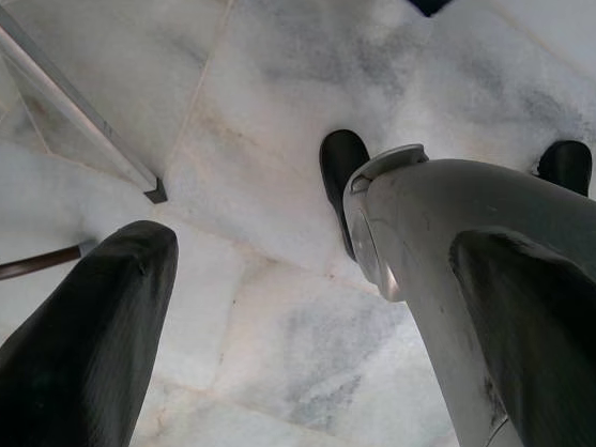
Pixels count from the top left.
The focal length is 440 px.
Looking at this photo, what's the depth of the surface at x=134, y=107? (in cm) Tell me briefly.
59.2 cm, roughly.
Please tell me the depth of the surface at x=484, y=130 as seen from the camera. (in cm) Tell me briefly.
Close to 60.3 cm.
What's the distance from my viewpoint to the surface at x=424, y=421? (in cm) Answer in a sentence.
I'd estimate 68.3 cm.
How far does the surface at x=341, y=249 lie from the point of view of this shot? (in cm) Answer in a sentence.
The depth is 63.1 cm.
